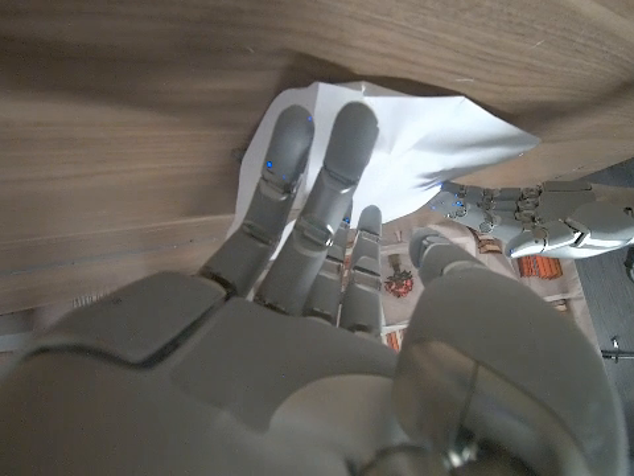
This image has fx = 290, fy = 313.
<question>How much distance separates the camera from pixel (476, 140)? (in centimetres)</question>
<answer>26.0cm</answer>
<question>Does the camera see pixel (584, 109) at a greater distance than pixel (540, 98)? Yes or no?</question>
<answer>Yes</answer>
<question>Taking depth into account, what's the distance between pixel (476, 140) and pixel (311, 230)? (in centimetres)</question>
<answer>22.9cm</answer>
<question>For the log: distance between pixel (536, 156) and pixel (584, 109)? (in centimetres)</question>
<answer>15.0cm</answer>
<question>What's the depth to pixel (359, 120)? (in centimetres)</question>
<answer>10.1cm</answer>
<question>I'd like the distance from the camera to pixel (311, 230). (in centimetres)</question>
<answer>10.8cm</answer>
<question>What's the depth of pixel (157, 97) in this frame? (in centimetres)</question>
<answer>14.8cm</answer>
